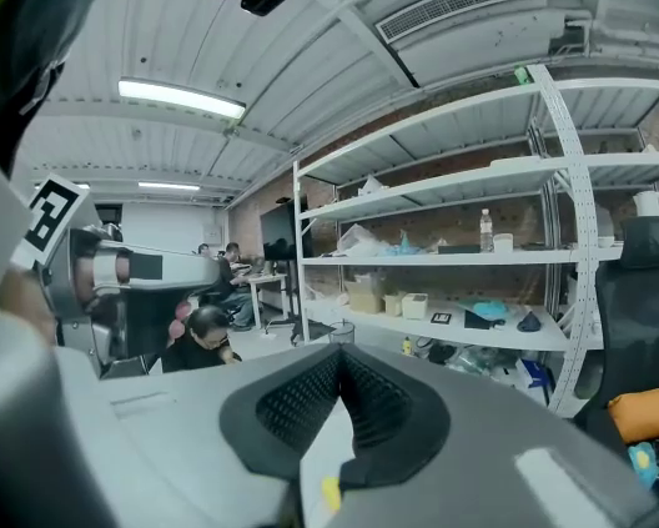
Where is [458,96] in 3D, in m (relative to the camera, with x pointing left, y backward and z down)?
(-1.085, -1.033, -1.419)

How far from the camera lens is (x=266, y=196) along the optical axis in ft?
11.348

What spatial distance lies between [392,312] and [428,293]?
0.540 m

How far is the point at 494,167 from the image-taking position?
618 millimetres

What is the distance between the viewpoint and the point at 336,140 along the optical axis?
2.086m

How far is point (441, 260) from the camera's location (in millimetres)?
876

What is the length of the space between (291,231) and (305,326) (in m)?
1.080

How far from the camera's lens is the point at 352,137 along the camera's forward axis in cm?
190.6

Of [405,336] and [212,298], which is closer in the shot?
[405,336]

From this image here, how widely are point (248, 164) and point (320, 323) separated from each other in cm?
323.7

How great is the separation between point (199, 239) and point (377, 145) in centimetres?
568.1

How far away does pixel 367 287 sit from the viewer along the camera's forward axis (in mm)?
1272

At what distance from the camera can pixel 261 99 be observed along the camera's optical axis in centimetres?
164.3

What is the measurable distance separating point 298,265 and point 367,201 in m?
0.896

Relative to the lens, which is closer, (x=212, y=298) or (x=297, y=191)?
(x=297, y=191)

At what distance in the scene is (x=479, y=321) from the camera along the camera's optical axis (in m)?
0.816

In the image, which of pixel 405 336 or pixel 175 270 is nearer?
pixel 175 270

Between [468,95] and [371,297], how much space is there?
187.4cm

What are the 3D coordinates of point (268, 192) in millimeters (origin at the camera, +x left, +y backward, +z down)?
(1174, -3383, -1348)

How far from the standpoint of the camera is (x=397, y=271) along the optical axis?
1718 millimetres

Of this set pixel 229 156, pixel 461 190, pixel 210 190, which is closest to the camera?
pixel 461 190

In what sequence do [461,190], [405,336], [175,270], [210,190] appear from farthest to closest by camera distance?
[210,190]
[405,336]
[461,190]
[175,270]

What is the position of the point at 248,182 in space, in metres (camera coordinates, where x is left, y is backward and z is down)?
(1.997, -4.199, -1.957)
